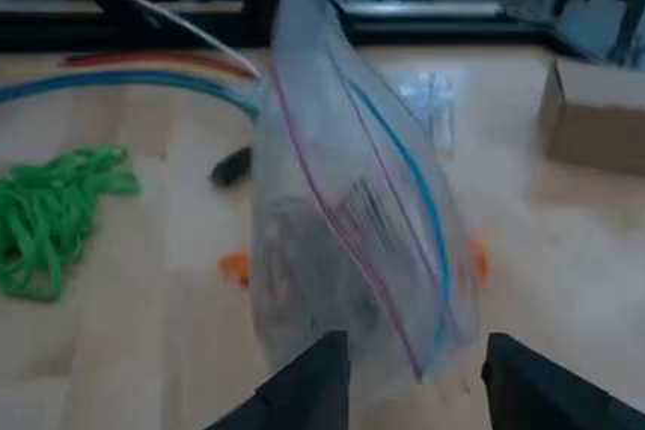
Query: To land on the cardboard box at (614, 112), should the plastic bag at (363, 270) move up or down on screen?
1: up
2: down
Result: 1: up
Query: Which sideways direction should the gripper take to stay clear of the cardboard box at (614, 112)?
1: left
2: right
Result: 1: left
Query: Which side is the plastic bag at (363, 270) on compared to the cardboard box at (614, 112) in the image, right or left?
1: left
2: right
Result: 1: left
